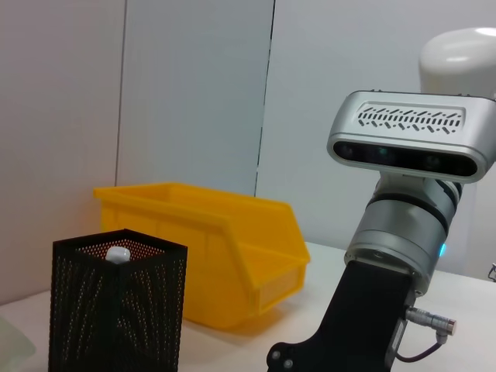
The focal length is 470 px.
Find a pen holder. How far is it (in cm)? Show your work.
Pixel: (116, 314)
Edge pixels: (51, 299), (182, 304)
Span in pixels = sqrt((182 - 51)^2 + (304 - 299)^2) = 131 px
True span ≈ 9.8 cm
Distance = focal length * true span / span in pixels = 470 * 9.8 / 131 = 35.2 cm
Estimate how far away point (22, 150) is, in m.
0.49
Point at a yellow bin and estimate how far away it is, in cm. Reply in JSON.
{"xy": [252, 232], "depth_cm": 58.5}
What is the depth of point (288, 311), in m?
0.55
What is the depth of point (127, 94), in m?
0.61
